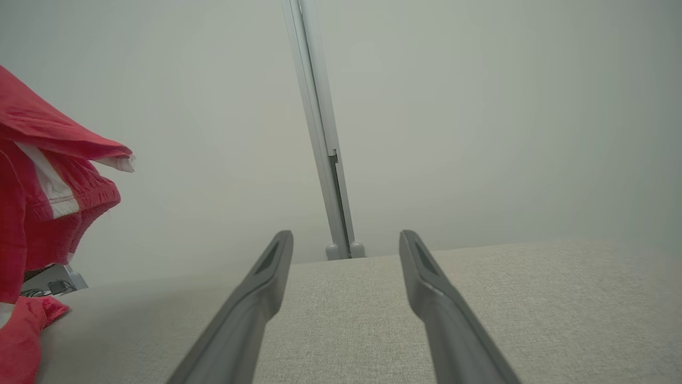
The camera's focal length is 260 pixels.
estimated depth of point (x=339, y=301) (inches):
12.4
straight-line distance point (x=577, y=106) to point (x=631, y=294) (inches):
19.3
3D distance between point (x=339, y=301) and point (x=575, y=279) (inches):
10.6
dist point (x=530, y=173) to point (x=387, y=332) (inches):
23.1
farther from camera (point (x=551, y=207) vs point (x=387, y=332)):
point (x=551, y=207)
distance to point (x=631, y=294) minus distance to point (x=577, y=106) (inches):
-12.0
